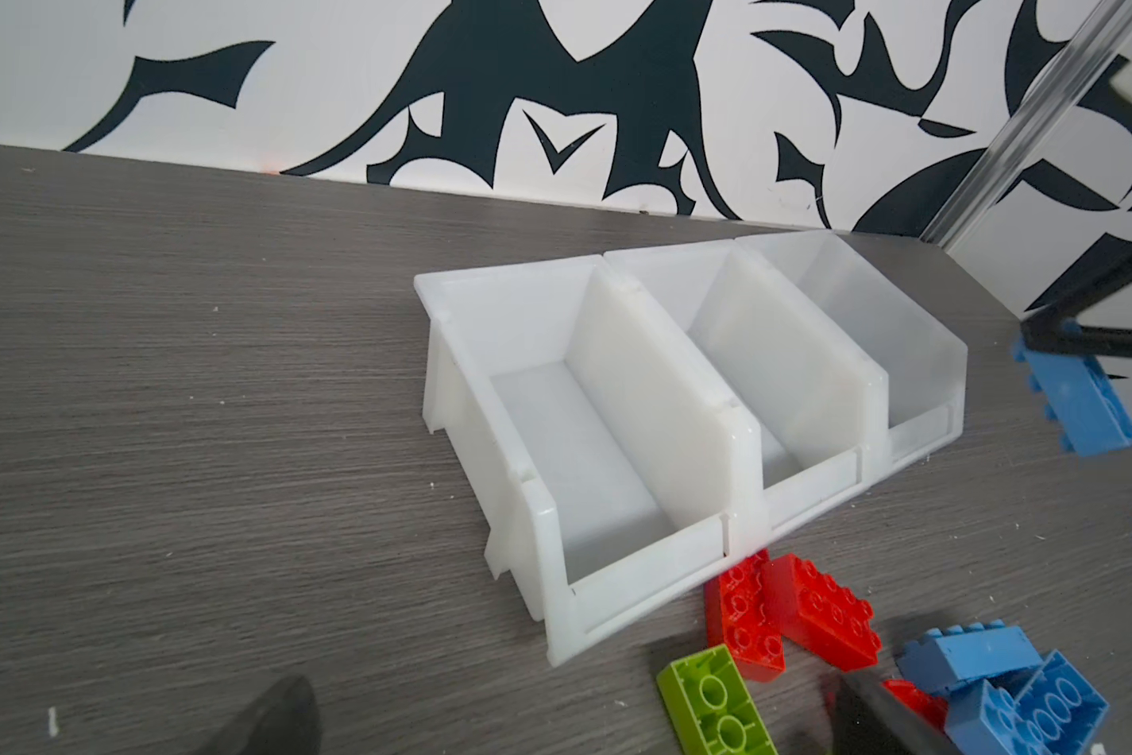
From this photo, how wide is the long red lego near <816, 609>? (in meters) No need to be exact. I'd put it at 0.04 m.
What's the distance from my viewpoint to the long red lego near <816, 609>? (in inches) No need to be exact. Estimated at 11 in.
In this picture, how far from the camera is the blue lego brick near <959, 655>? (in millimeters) It's 276 mm away.
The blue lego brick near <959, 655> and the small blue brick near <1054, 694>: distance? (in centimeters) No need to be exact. approx 6 cm
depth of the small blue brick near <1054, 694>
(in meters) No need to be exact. Looks like 0.28 m.
